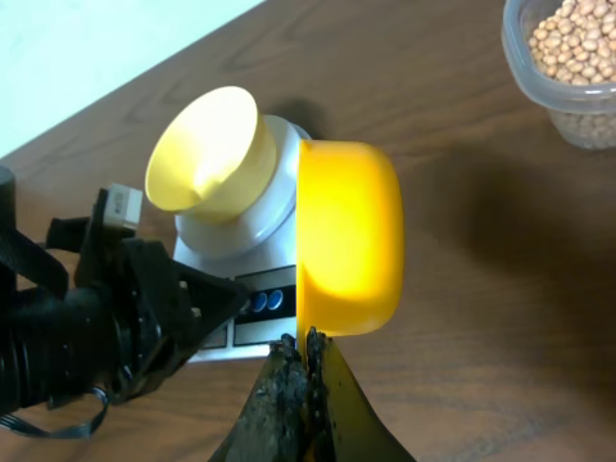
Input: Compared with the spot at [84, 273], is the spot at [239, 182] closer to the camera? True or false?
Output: false
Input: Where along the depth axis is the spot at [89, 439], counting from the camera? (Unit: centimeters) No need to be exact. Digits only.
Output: 37
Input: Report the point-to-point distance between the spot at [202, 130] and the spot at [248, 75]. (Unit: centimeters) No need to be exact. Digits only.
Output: 17
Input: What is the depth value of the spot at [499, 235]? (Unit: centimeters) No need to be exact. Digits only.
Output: 27
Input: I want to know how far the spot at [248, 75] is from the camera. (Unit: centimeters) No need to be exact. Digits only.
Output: 50
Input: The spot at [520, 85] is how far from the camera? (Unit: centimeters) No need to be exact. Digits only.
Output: 23
